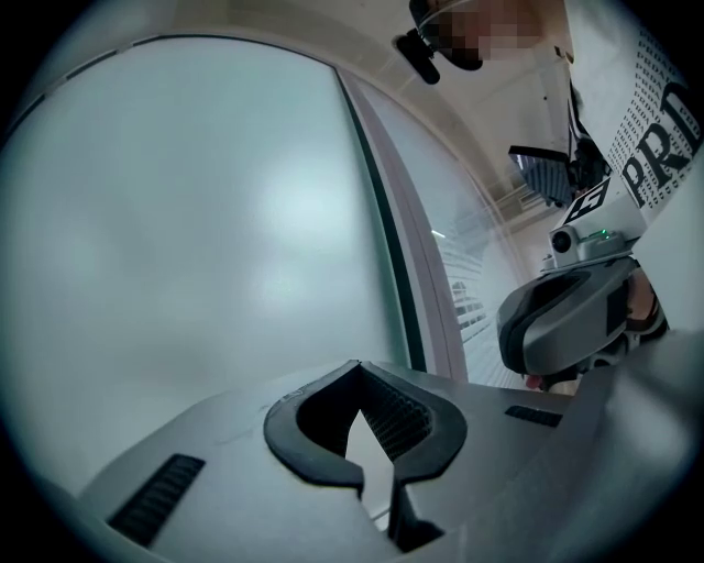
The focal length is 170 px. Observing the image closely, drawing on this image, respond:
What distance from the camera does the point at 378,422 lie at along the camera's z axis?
0.080 m

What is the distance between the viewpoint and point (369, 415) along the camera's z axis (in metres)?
0.090
